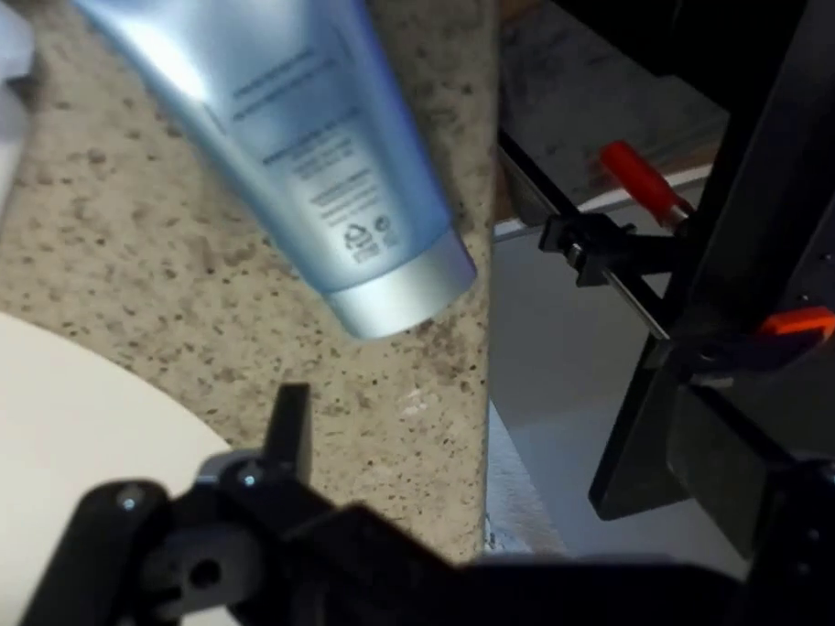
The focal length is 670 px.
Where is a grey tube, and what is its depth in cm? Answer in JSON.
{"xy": [307, 160], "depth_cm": 14.9}
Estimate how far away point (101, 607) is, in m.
0.084
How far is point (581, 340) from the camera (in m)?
1.203
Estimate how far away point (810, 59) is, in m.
0.252
